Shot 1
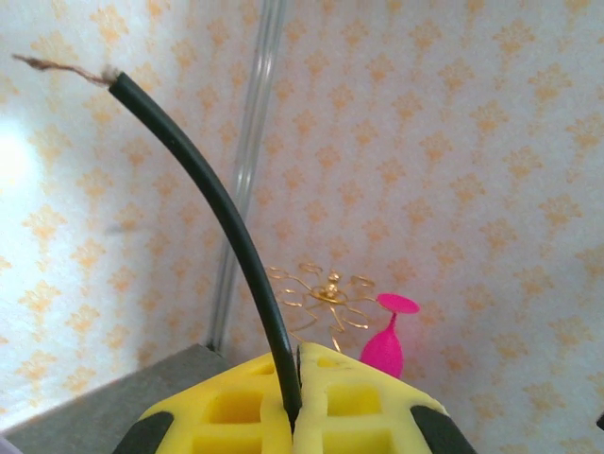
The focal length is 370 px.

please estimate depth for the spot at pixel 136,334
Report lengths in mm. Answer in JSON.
{"value_mm": 773}
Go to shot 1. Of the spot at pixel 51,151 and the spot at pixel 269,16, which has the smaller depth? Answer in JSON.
{"value": "spot at pixel 51,151"}
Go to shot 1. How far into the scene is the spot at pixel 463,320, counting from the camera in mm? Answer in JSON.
{"value_mm": 672}
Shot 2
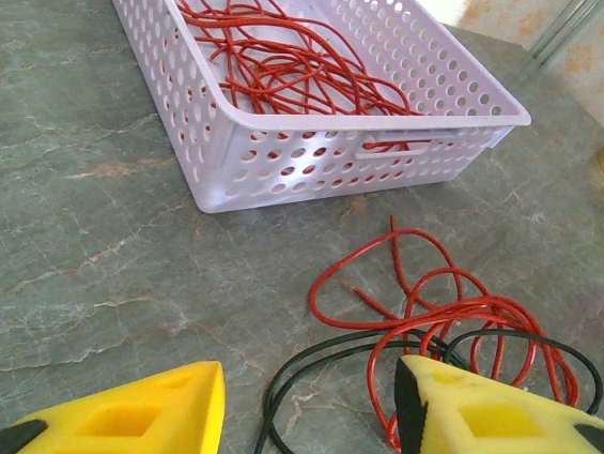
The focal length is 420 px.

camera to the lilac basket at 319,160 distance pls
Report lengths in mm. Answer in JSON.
{"value_mm": 240}
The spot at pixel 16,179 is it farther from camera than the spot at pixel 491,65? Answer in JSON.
{"value": false}
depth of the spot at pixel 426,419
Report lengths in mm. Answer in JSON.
{"value_mm": 70}
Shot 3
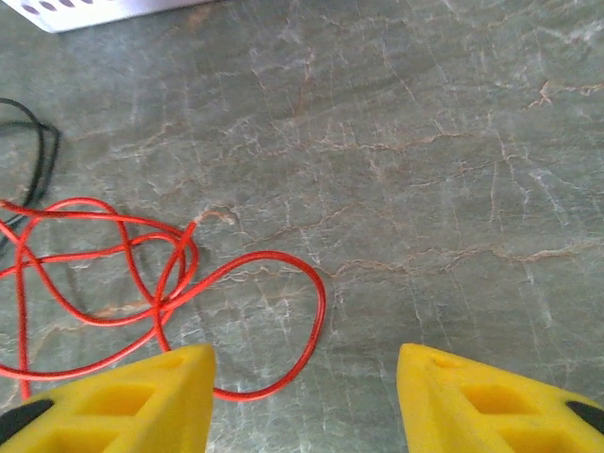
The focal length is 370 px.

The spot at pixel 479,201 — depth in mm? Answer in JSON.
{"value_mm": 149}
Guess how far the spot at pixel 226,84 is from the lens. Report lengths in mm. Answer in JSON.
{"value_mm": 201}
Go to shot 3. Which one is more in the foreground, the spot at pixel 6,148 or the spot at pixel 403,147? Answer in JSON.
{"value": "spot at pixel 403,147"}
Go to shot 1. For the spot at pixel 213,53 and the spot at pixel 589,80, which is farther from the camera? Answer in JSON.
{"value": "spot at pixel 213,53"}
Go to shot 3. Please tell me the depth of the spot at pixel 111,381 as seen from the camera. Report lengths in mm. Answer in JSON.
{"value_mm": 70}
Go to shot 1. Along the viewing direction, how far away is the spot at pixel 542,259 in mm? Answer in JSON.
{"value_mm": 602}
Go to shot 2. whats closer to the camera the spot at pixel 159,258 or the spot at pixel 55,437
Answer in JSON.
{"value": "spot at pixel 55,437"}
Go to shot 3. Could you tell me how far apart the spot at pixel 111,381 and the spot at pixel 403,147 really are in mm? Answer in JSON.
{"value_mm": 139}
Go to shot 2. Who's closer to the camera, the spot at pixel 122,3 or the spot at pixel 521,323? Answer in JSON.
{"value": "spot at pixel 521,323"}
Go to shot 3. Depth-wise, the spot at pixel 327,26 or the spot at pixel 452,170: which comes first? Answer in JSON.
{"value": "spot at pixel 452,170"}
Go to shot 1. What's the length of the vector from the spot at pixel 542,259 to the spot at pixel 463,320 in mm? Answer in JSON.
{"value_mm": 169}
